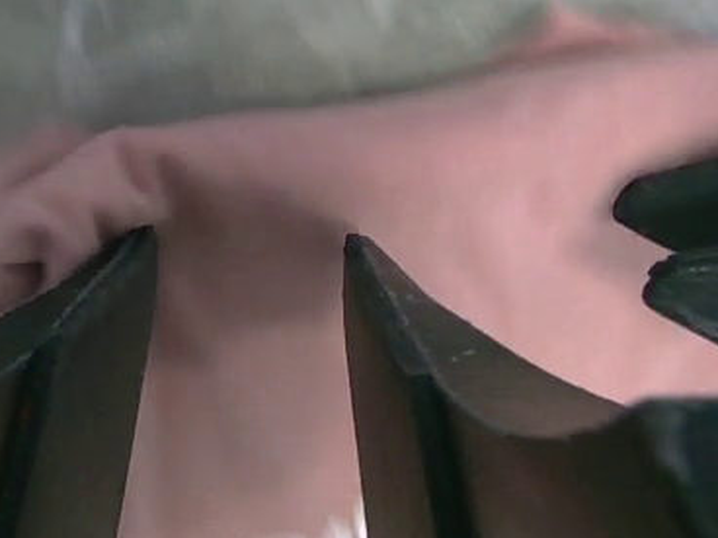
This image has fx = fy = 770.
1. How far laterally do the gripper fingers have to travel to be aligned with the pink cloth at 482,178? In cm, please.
right by 5.4
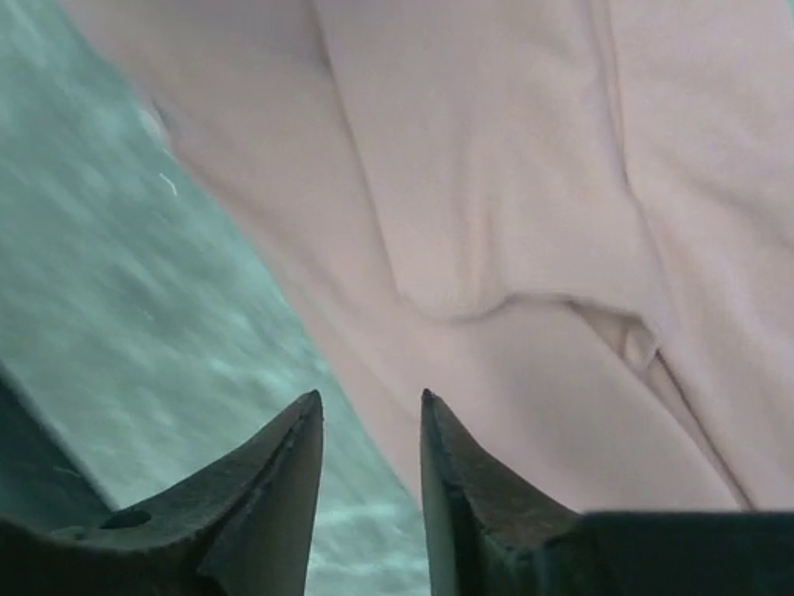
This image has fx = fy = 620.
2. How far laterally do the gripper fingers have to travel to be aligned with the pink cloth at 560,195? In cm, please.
right by 6.9
